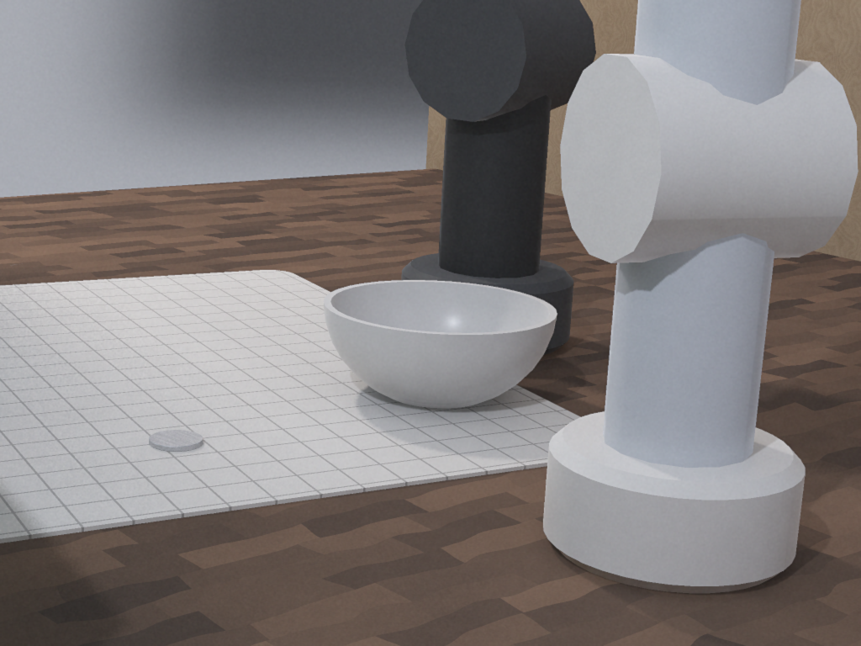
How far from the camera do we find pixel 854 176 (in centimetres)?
44.3

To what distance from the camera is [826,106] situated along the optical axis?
1.450 ft

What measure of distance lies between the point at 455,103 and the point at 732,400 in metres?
0.266

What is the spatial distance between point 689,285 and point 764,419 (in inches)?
8.02

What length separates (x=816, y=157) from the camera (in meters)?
0.437

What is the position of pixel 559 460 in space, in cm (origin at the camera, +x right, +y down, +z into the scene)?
(4.0, 4.2, 46.8)

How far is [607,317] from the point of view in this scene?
0.795m

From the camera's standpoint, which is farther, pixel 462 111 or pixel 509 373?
pixel 462 111

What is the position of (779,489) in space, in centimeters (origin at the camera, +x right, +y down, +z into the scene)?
(10.4, 5.0, 45.2)

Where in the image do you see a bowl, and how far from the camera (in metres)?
(438, 356), 0.585 metres

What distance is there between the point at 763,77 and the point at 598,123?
49 millimetres

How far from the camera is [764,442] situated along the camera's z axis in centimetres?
48.5

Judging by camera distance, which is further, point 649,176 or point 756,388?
point 756,388

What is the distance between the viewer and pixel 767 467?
1.512 feet

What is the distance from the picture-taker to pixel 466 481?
21.17 inches

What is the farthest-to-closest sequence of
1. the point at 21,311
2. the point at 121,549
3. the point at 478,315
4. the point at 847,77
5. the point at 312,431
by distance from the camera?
the point at 847,77 > the point at 21,311 > the point at 478,315 > the point at 312,431 > the point at 121,549

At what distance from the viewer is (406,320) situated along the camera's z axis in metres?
0.669

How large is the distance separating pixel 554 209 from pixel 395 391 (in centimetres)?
54.3
